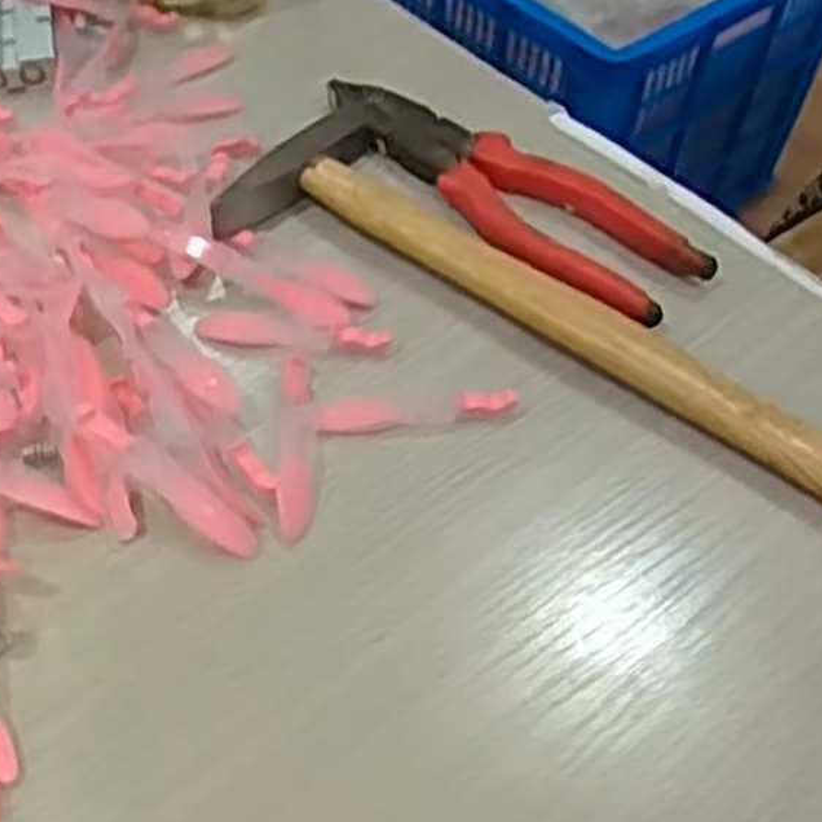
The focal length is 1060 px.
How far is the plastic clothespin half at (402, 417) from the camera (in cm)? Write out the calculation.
Edge pixels: (313, 419), (515, 408)
Physical span across the view: about 7.5 cm
Span in pixels = sqrt((515 - 313)^2 + (419 - 408)^2) = 202 px
Distance from the camera = focal length * physical span / span in pixels = 1060 * 7.5 / 202 = 39.4 cm
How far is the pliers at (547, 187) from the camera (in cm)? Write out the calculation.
Edge pixels: (331, 81), (712, 279)
Physical span across the view: about 18.1 cm
Span in pixels = sqrt((712 - 331)^2 + (279 - 81)^2) = 429 px
Distance from the camera = focal length * physical span / span in pixels = 1060 * 18.1 / 429 = 44.7 cm
